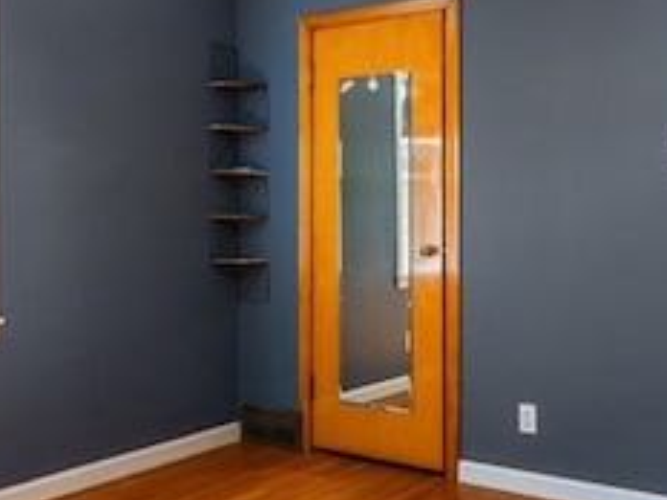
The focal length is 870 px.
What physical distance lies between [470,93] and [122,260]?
1.73 m

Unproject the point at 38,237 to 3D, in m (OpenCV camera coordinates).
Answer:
(-1.22, -0.06, 3.62)

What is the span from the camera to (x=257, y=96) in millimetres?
4533

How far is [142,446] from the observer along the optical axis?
406cm

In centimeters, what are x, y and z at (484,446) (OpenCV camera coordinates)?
(66, 86, 382)

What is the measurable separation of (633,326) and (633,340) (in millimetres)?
56

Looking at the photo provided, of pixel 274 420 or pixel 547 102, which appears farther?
pixel 274 420

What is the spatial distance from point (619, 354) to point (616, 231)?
0.49 m

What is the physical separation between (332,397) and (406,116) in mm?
1422

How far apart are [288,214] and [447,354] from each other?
111cm

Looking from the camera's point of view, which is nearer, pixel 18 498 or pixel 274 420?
pixel 18 498

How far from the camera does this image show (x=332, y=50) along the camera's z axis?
168 inches

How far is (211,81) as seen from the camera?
14.5 ft

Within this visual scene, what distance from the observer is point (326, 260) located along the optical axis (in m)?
4.32

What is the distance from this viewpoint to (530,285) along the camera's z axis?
3688mm

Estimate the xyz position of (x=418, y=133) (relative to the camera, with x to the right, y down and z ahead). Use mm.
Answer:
(391, -539, 4002)

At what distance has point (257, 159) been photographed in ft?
14.9

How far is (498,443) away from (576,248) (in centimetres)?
92

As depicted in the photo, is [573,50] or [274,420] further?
[274,420]

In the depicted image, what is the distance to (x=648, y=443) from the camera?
3.40 meters

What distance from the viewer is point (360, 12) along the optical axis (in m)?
4.14
